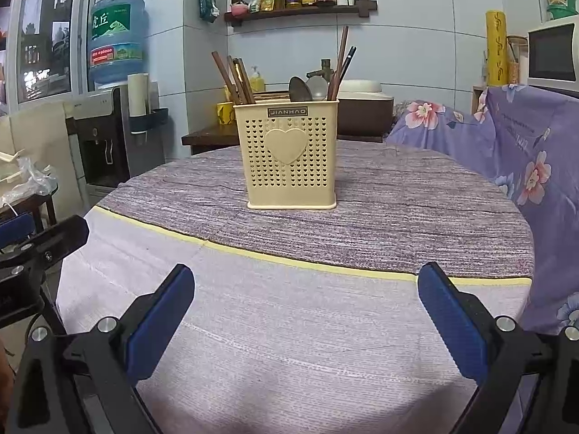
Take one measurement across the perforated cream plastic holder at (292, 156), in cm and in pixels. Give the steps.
Actual span ≈ 12.8 cm
Opposite edges: (242, 156), (334, 155)
Span in the image = √((334 − 242)² + (156 − 155)²) = 92 px
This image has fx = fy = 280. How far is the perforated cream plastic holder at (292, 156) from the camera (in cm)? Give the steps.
Distance from the camera = focal length × actual span ÷ span in the image = 280 × 12.8 ÷ 92 = 39.0 cm
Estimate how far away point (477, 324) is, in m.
0.06
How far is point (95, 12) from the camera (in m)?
0.74
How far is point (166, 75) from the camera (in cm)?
105.2
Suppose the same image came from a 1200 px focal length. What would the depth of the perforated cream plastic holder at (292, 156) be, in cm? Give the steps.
Distance from the camera = focal length × actual span ÷ span in the image = 1200 × 12.8 ÷ 92 = 167.0 cm
